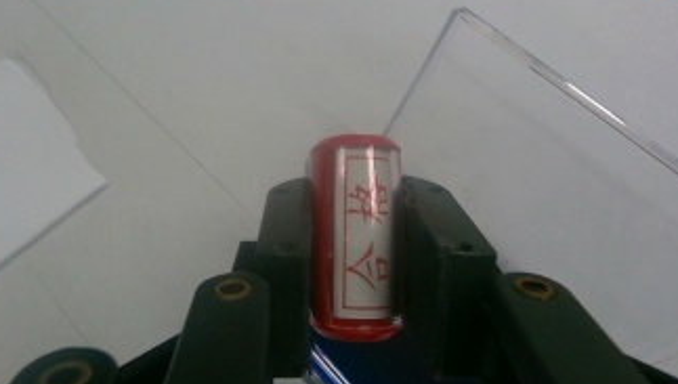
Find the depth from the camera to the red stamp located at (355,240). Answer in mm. 95 mm
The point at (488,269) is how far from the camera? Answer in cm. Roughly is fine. 8 cm
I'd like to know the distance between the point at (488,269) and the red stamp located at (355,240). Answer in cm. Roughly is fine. 3 cm
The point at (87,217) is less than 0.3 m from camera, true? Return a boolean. True
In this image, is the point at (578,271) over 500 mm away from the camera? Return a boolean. False
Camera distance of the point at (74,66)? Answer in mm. 253 mm
